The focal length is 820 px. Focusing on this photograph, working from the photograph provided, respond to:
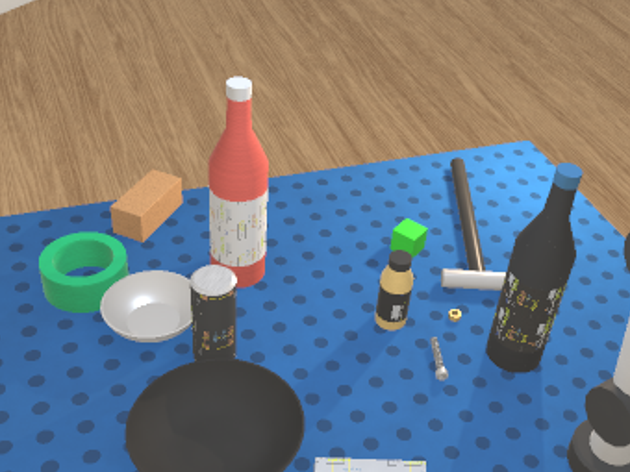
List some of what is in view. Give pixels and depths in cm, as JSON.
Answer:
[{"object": "bottle", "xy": [536, 280], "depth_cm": 96.5}, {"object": "can", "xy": [214, 313], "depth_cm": 98.0}, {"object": "hammer", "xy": [469, 241], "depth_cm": 124.0}]

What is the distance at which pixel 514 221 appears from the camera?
4.352 ft

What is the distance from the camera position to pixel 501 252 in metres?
1.261

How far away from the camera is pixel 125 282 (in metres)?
1.115

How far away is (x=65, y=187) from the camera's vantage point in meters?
2.835

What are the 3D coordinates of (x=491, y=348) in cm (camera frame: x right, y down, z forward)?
(23.5, 15.1, 107.3)

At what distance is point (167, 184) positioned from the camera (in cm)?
126.1

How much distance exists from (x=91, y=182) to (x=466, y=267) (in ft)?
6.304

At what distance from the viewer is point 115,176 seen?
290.2 centimetres

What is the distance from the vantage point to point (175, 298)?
44.34 inches

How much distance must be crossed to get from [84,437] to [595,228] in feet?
2.774

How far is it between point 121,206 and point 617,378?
724 mm

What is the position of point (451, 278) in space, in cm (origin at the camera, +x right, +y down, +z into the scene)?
(19.7, 6.2, 117.3)

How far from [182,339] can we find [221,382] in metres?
0.106

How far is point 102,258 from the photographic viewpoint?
1169 millimetres
